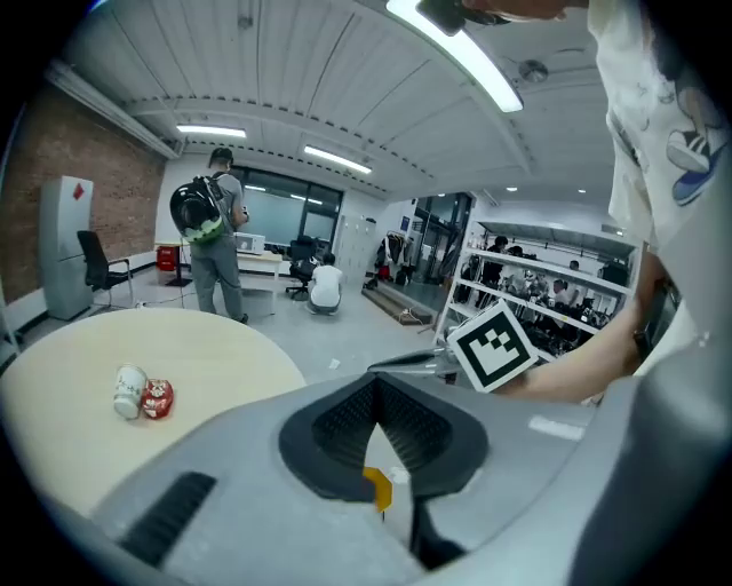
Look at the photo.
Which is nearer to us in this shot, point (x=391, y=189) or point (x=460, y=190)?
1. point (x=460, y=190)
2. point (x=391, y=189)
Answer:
1.
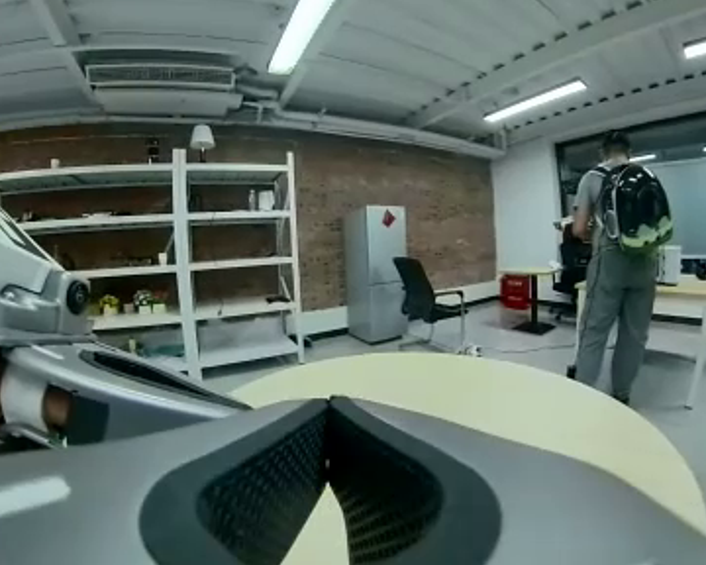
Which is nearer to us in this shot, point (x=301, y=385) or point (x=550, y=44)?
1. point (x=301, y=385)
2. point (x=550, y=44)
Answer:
1.
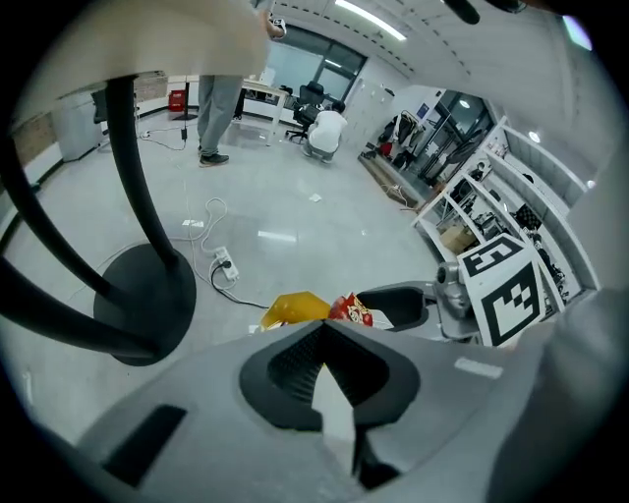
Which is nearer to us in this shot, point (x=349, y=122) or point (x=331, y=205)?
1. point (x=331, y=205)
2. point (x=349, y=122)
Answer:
1.
